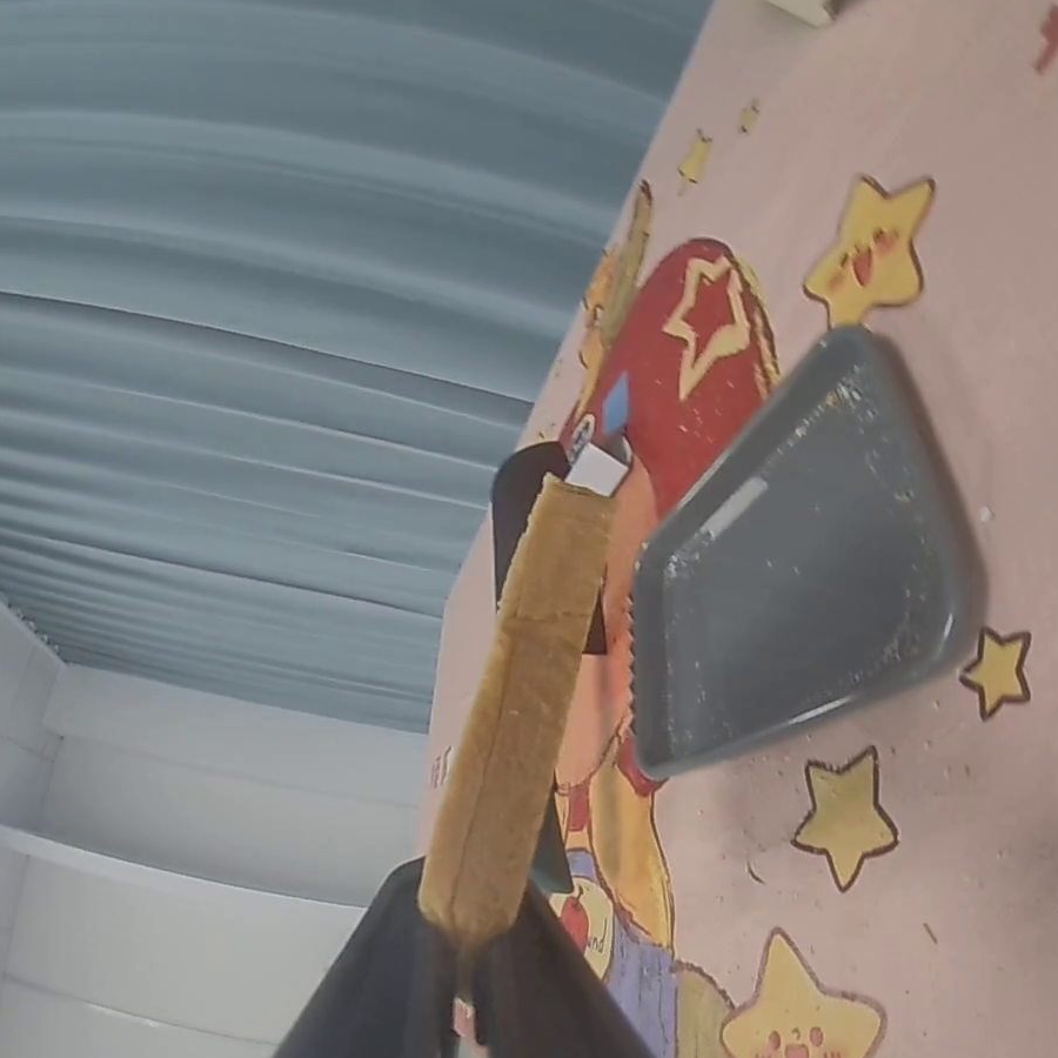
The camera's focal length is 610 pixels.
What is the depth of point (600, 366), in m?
0.43
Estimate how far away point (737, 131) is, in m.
0.26
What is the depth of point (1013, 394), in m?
0.11
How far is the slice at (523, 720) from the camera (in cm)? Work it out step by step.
Physical span ≈ 1.4 cm
Opposite edges: (470, 705), (565, 732)
Span in pixels = √((565 − 470)² + (732 − 705)²) = 99 px
Distance from the camera = focal length × physical span ÷ span in pixels = 610 × 1.4 ÷ 99 = 8.6 cm
